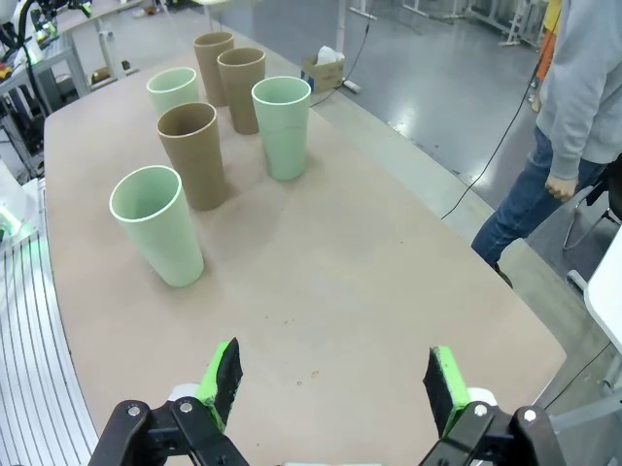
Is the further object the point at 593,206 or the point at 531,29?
the point at 531,29

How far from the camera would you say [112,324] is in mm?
439

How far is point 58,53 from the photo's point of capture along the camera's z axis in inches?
61.62

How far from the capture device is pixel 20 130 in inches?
71.43

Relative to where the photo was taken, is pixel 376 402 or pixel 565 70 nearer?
pixel 376 402

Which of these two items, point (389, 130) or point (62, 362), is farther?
point (389, 130)

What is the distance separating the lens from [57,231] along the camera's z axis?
1.763ft

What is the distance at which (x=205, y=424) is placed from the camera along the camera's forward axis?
0.08 m

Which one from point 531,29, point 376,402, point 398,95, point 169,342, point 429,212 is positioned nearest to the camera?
point 376,402

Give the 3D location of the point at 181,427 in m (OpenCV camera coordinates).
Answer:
(-0.035, 0.050, 0.082)

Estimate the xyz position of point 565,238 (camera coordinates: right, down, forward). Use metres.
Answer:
(1.499, -0.027, 1.667)

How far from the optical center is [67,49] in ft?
5.24

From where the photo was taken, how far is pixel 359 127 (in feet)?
7.28

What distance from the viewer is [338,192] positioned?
1.927 ft

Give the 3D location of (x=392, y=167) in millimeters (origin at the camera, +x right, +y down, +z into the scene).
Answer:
(484, -443, 1979)

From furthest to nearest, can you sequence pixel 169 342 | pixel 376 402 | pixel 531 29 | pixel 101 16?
pixel 531 29, pixel 101 16, pixel 169 342, pixel 376 402

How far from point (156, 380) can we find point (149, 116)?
0.61m

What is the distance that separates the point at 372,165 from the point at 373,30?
3.61m

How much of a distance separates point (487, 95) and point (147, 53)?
342.1 cm

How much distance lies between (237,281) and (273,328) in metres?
0.09

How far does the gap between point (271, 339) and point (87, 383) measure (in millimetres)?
269

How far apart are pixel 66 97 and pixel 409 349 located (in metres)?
3.17

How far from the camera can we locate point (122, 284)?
47.7cm
